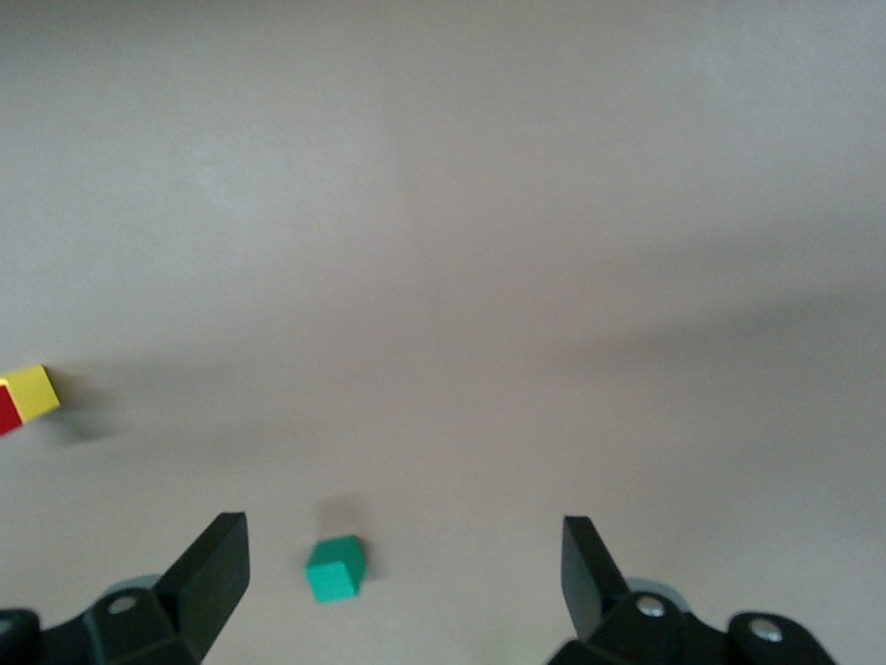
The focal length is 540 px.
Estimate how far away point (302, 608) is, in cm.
65.7
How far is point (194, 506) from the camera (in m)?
0.628
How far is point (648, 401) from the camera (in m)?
0.556
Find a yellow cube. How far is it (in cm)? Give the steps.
Pixel: (33, 389)
Edges: (20, 371), (39, 414)
Size in pixels = sqrt((39 - 20)^2 + (414 - 371)^2) = 47 px
True size ≈ 5.0 cm
Distance from the camera = focal length * true size / size in pixels = 540 * 5.0 / 47 = 57.4 cm
